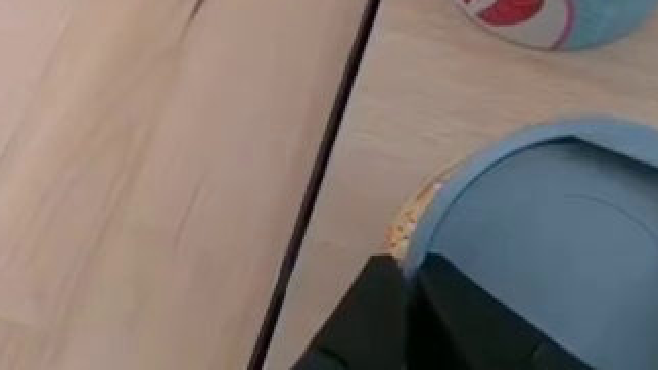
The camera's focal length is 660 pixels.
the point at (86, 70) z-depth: 8.7 inches.
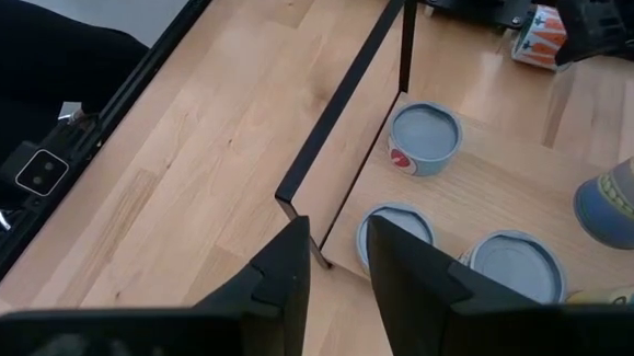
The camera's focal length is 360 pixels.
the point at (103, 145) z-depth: 16.4 inches.
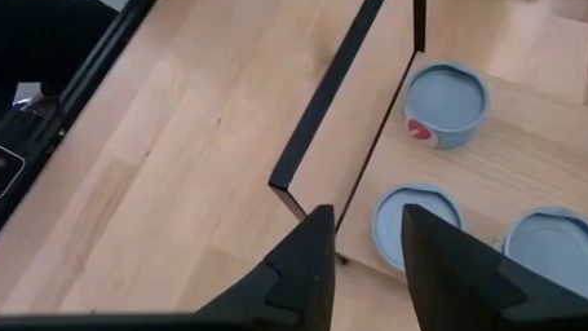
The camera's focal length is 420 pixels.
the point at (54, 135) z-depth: 17.2 inches.
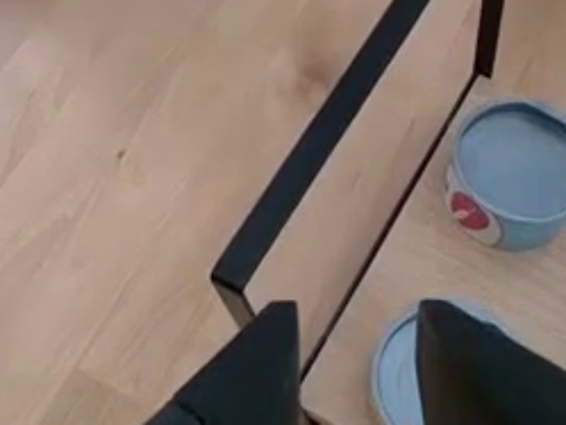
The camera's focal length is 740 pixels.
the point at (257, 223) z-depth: 8.0 inches.
